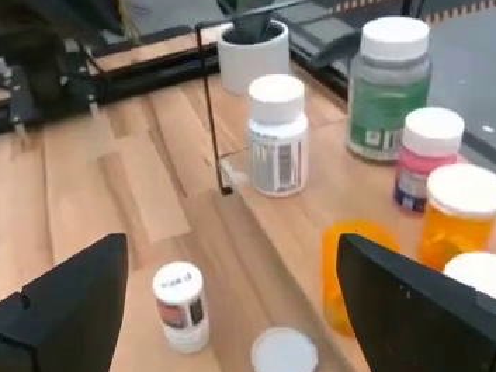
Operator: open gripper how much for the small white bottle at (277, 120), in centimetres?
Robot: 4.6 centimetres wide.
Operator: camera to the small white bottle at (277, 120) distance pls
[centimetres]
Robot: Somewhere near 34.7 centimetres.
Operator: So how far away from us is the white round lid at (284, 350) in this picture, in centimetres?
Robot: Approximately 32.6 centimetres.
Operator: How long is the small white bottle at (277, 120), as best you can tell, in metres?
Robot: I make the small white bottle at (277, 120) about 0.101 metres.
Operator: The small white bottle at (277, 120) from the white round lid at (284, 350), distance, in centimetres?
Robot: Just about 17.0 centimetres.
